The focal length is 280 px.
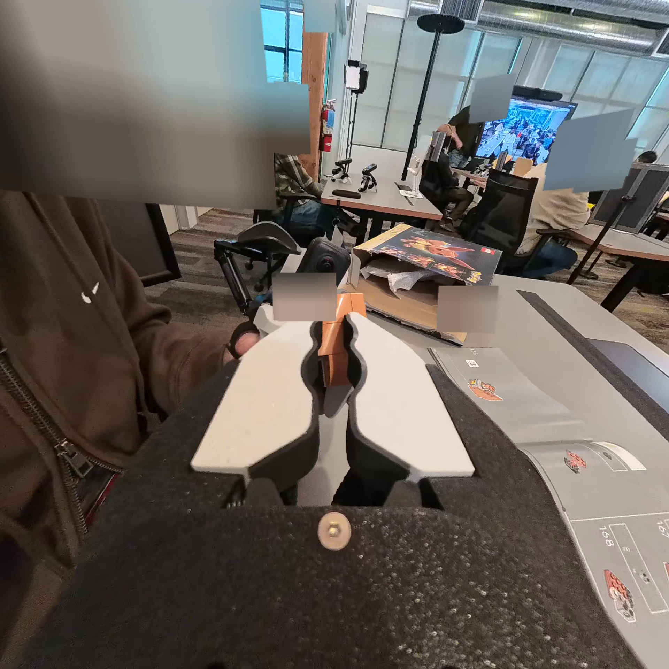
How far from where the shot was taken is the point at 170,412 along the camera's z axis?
0.995 ft

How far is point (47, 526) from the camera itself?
0.20 m

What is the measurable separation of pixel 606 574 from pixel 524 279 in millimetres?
682

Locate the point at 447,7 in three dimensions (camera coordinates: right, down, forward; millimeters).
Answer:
(1628, -4714, 4041)

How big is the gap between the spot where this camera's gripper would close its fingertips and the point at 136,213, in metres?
0.65

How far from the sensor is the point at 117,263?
332 millimetres

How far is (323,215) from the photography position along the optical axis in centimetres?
209.5

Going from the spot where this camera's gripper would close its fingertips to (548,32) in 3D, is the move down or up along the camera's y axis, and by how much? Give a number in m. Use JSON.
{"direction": "up", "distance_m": 4.644}

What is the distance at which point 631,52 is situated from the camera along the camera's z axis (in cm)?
449.1

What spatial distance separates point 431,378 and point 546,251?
2637mm

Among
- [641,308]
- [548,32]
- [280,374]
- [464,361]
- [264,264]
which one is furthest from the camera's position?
[548,32]

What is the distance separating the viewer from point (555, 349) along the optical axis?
493mm

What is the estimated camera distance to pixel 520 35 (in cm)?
465.0

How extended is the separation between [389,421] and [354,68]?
5.59 m

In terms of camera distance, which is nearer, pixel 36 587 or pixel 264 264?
pixel 36 587

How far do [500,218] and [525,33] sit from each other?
16.665 ft

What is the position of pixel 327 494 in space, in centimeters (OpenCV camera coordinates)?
(-0.6, 14.6, 25.7)

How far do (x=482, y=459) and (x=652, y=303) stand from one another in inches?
173.46

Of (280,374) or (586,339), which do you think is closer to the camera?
(280,374)

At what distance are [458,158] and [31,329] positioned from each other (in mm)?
5096

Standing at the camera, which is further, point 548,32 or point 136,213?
point 548,32

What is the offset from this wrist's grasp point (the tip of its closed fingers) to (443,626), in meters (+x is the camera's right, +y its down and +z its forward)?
(0.016, 0.050, -0.104)

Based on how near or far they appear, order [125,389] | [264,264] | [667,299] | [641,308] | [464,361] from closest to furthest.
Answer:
1. [125,389]
2. [464,361]
3. [264,264]
4. [641,308]
5. [667,299]

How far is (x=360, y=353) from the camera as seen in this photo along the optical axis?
0.10 m

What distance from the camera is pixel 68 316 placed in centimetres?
23.1

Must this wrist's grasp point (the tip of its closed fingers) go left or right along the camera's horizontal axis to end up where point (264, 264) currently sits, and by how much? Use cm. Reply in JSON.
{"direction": "left", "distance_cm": 60.4}

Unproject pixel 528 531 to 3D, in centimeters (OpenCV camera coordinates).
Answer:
(3.7, 3.8, 5.4)
